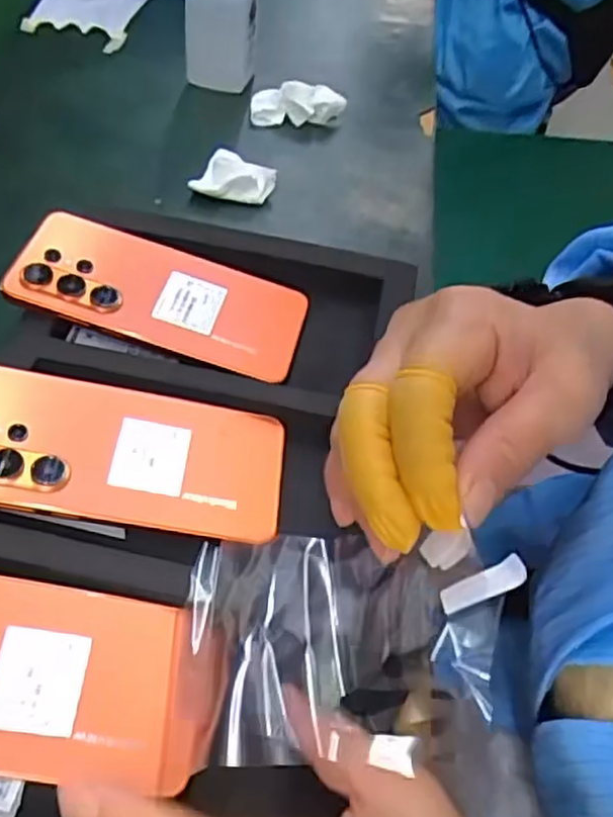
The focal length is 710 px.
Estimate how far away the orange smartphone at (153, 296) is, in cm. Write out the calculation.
Opposite edges: (20, 250), (297, 343)
True span parallel to the image plane ≈ 17.5 cm
Apparent span = √((297 - 20)² + (343 - 250)²) = 292 px
Distance from the camera = focal length × true span / apparent span = 710 × 17.5 / 292 = 42.6 cm
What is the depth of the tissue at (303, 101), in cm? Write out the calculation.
Opposite edges: (249, 103), (346, 104)
True span parallel to the image plane ≈ 8.1 cm
Apparent span = √((346 - 249)² + (104 - 103)²) = 97 px
Distance from the camera = focal length × true span / apparent span = 710 × 8.1 / 97 = 59.3 cm
